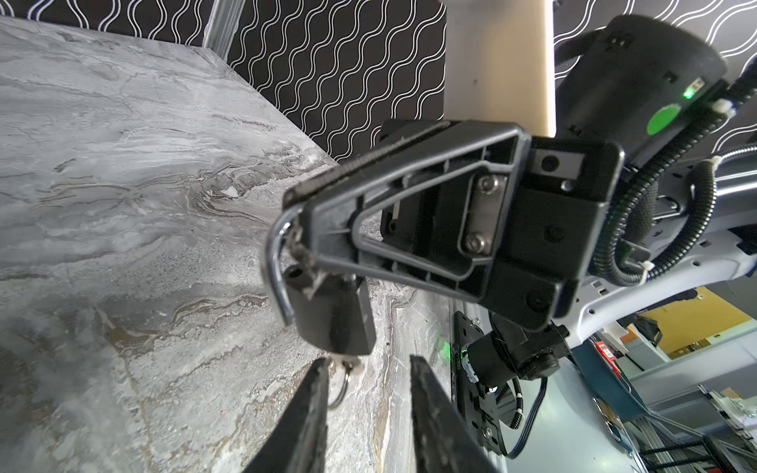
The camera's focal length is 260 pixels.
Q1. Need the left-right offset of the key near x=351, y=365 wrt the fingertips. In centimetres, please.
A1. 0.7 centimeters left

